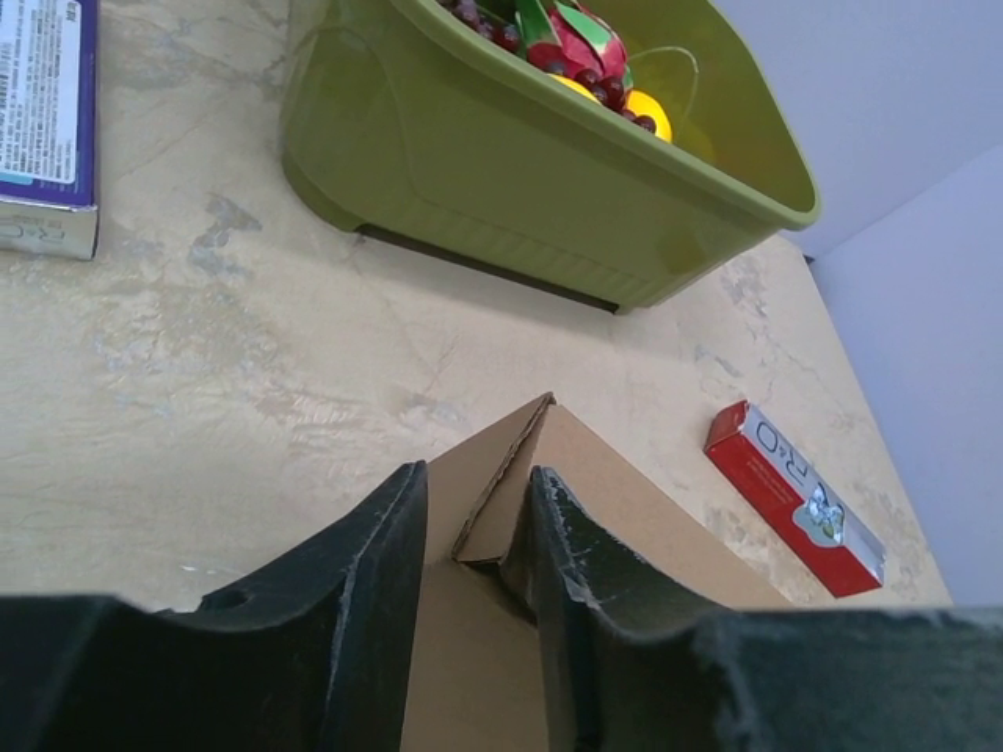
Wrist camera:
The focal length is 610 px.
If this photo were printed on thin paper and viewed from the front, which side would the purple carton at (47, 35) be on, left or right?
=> left
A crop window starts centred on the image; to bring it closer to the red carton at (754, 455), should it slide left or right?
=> right
